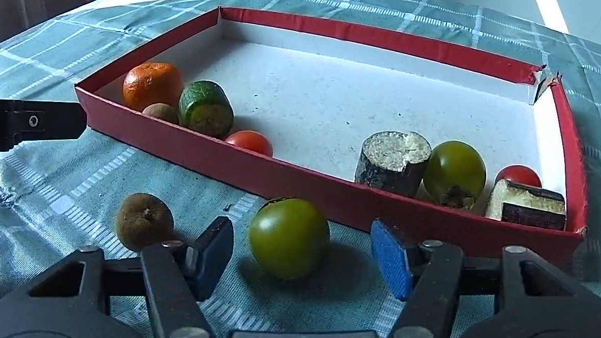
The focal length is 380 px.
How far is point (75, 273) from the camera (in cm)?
7.6
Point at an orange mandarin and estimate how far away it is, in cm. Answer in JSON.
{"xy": [152, 85], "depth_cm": 23.9}
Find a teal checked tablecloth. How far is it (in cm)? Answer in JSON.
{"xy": [51, 197], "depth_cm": 18.8}
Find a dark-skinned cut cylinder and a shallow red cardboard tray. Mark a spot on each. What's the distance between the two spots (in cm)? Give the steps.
Dark-skinned cut cylinder: pixel (391, 164), depth ≈ 17.6 cm
Shallow red cardboard tray: pixel (407, 202), depth ≈ 15.2 cm
Difference across the image ≈ 1.4 cm
Depth difference = 17.6 - 15.2 = 2.4 cm
Total distance = √(difference across the image² + depth difference²) = √(1.4² + 2.4²) = 2.8 cm
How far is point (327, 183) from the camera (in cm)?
16.4
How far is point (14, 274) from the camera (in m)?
0.14
